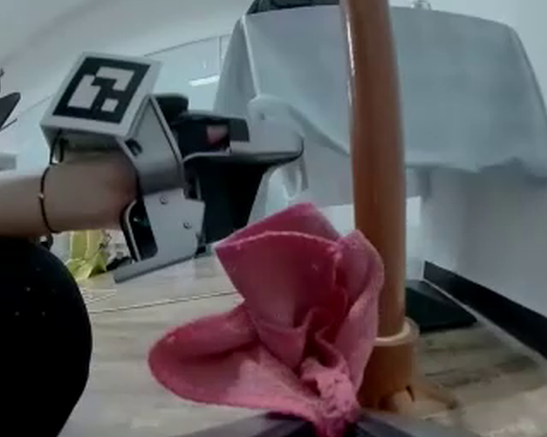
closer: the point at (278, 149) or the point at (458, 336)	the point at (278, 149)
camera depth of the point at (165, 223)	18.0 cm
straight-line distance the point at (165, 223) to the point at (522, 314)	71.4 cm
the point at (480, 151) z-depth	43.3 cm
closest to lens, the point at (522, 314) or the point at (446, 252)	the point at (522, 314)
measured depth of the point at (271, 69)	46.3 cm
straight-line distance the point at (446, 252) to the point at (271, 69)	82.3 cm
